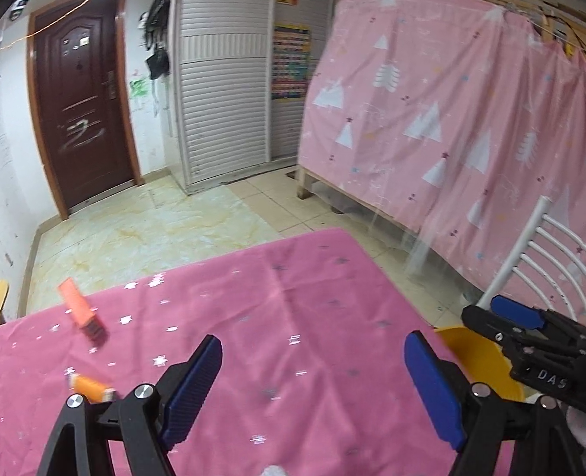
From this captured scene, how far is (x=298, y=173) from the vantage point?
6.093 ft

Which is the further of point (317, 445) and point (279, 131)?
point (279, 131)

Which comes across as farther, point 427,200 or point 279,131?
point 279,131

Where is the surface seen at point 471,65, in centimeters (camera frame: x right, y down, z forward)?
(77.7, -82.2, 81.1)

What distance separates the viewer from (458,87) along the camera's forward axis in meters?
0.903

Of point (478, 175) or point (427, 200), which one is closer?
point (478, 175)

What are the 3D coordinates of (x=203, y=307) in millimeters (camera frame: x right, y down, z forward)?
(-92, 68, 253)

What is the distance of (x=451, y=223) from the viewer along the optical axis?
3.488 ft

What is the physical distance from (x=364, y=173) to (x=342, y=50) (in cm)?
79.9

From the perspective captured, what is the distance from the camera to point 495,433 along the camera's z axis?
4.0cm

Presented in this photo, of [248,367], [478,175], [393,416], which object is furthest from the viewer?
[478,175]

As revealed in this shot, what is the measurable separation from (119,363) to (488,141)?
1327 millimetres

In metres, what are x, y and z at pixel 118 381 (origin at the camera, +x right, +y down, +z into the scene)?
(-0.164, 0.124, 0.177)

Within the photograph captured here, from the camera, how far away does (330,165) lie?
158.0cm

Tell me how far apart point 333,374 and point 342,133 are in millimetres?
1465

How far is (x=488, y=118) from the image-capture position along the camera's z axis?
83.6cm

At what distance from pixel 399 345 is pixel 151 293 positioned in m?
0.268

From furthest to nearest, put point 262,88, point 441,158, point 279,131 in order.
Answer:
1. point 279,131
2. point 262,88
3. point 441,158

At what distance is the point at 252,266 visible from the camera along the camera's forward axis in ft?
0.987

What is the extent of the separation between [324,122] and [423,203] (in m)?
0.776

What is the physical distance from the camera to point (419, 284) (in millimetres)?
1293

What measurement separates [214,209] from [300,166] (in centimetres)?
67.1

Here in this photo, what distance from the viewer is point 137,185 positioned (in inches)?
86.15
